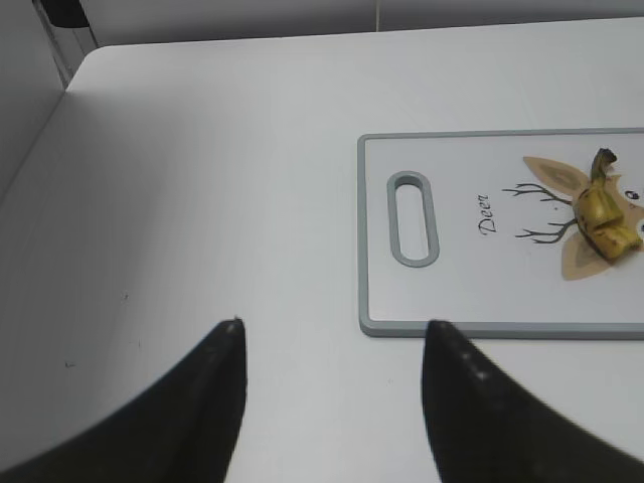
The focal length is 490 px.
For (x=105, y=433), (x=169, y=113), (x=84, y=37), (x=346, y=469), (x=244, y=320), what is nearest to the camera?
(x=105, y=433)

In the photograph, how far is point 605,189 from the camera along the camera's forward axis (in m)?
0.443

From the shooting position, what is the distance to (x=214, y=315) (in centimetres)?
39.3

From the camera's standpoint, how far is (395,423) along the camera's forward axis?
1.091 feet

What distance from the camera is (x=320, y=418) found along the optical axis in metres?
0.337

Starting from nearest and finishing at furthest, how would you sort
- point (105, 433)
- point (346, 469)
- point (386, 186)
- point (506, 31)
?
point (105, 433) < point (346, 469) < point (386, 186) < point (506, 31)

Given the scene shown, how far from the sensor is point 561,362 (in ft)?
1.160

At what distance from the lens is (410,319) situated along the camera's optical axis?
37.8 centimetres

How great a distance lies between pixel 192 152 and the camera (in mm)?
521

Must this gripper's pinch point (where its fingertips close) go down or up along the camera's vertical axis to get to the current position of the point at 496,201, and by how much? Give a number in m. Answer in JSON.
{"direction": "up", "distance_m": 0.054}

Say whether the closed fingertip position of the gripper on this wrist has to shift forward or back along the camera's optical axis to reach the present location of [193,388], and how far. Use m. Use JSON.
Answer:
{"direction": "back", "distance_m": 0.034}

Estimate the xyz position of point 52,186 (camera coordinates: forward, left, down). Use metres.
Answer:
(0.498, 0.272, -0.039)

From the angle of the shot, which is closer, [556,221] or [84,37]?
[556,221]

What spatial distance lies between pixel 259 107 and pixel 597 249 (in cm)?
37.1

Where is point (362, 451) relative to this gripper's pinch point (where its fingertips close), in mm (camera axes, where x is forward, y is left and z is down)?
(202, -22, 114)

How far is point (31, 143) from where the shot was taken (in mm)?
538

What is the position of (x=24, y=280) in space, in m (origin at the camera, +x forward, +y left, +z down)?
(0.425, 0.257, 0.046)

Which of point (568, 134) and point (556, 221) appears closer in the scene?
point (556, 221)

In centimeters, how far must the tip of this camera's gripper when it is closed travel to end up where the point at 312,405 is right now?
24.1

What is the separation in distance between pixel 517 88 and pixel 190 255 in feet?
1.319

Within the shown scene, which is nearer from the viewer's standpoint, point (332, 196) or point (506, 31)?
point (332, 196)

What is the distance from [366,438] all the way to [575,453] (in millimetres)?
282

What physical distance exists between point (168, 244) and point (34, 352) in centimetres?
13.0

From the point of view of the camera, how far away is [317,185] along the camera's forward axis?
48.0 centimetres

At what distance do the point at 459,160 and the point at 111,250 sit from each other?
0.335 metres

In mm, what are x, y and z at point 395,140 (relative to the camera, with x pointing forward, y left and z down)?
(509, -72, -88)

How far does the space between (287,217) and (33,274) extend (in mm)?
223
